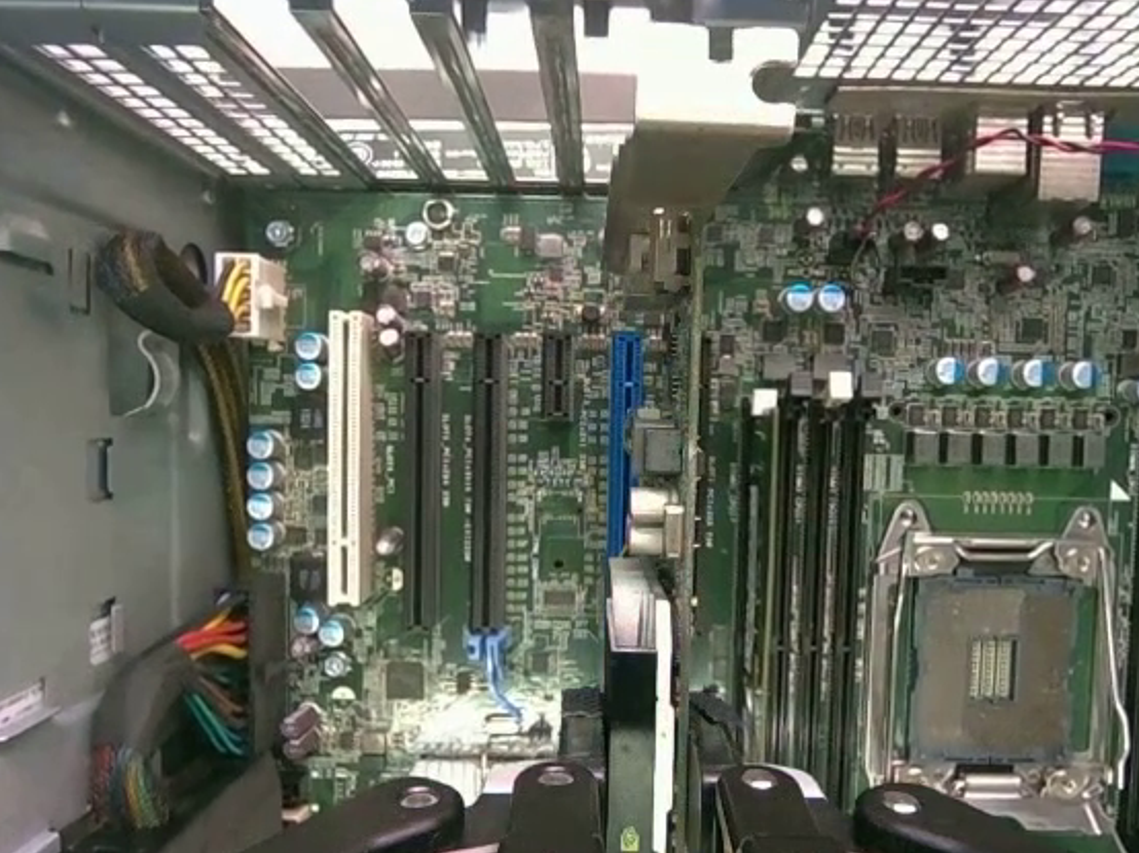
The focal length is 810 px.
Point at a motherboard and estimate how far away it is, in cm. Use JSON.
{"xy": [969, 422], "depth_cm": 24.8}
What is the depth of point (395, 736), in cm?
25.1
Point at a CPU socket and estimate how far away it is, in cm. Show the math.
Location: (991, 654)
Edge pixels: (868, 663), (1115, 671)
Apparent size = sqrt((1115 - 868)**2 + (671 - 663)**2) = 247 px
Physical size ~ 7.8 cm
Distance from the camera = focal length * physical size / apparent size = 810 * 7.8 / 247 = 25.6 cm
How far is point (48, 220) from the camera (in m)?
0.168
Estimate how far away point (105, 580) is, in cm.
19.1
